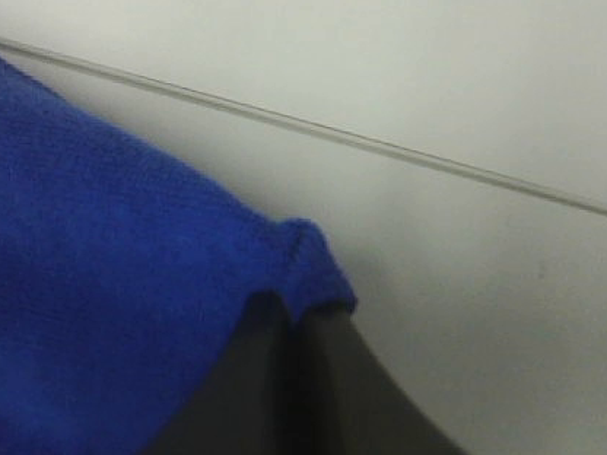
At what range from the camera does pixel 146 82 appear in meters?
0.183

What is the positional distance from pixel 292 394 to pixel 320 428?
0.079 feet

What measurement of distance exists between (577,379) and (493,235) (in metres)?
0.035

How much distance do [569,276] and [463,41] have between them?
63 mm

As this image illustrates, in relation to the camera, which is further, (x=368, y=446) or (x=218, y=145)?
(x=218, y=145)

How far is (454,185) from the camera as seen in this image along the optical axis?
0.578ft

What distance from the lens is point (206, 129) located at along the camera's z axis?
0.181 meters

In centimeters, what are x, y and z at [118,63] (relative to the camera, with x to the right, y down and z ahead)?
(-4.8, -4.3, 18.7)

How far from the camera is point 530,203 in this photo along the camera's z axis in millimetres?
174

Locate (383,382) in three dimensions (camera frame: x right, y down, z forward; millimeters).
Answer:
(10, 19, 90)

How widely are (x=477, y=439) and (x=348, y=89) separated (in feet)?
0.284

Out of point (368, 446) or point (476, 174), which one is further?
point (476, 174)

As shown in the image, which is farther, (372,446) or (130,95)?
(130,95)

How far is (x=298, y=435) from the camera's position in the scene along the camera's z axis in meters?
0.110

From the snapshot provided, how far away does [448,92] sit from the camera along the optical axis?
0.181m

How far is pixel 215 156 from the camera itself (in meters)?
0.180

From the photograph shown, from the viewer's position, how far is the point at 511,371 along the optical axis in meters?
0.167

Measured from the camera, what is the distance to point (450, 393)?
0.546 feet

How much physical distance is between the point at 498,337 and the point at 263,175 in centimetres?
6.6

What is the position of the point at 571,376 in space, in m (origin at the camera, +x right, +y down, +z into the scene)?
(0.058, 0.032, 0.166)

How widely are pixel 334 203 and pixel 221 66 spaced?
47 mm
